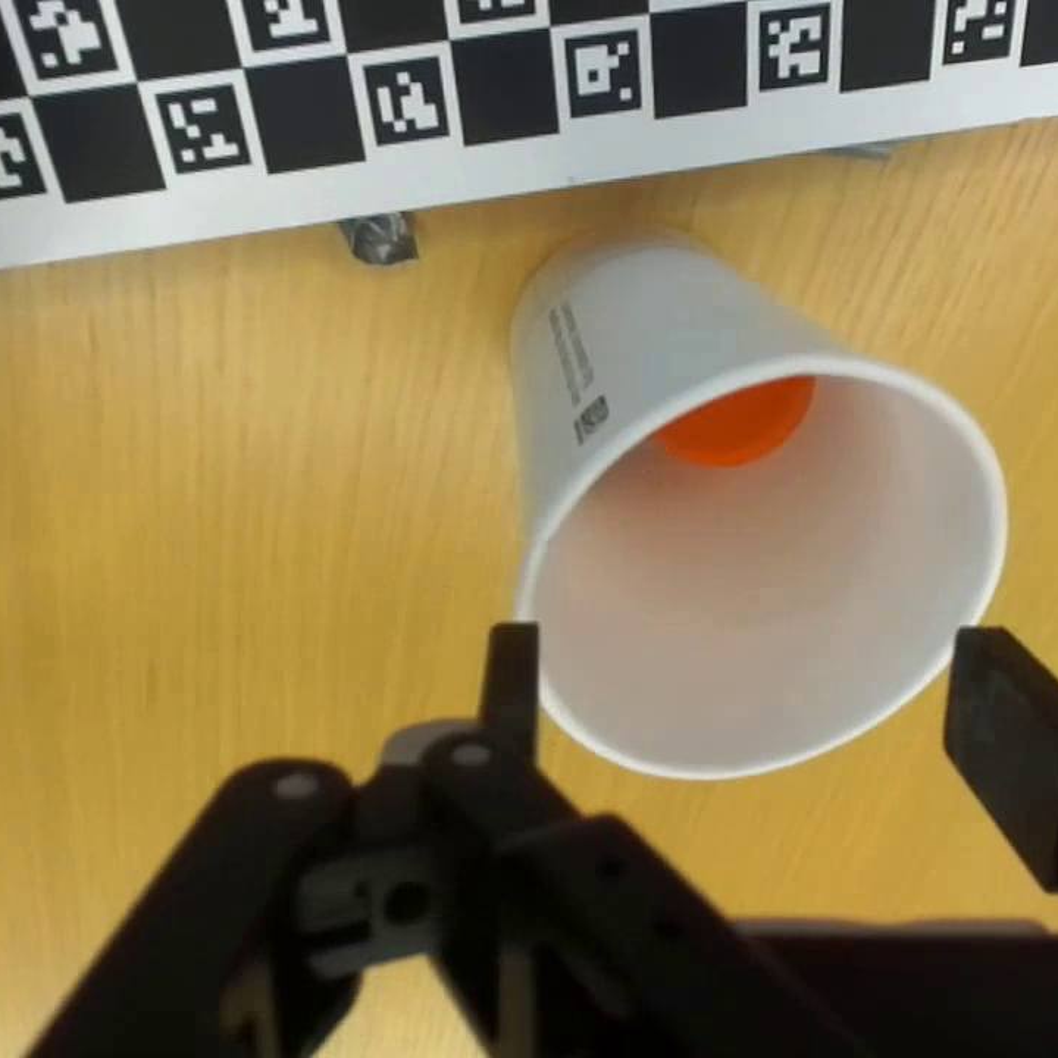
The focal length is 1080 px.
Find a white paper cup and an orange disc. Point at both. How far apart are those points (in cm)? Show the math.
White paper cup: pixel (754, 592), depth ≈ 23.4 cm
Orange disc: pixel (741, 428), depth ≈ 25.7 cm
Gap across the image ≈ 3.8 cm
Depth gap = 25.7 − 23.4 = 2.3 cm
Distance = √(gap across the image² + depth gap²) = √(3.8² + 2.3²) = 4.4 cm
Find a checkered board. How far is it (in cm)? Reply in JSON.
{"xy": [100, 127], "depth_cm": 20.7}
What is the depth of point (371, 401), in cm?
27.0
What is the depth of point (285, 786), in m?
0.112
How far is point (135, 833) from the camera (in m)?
0.343
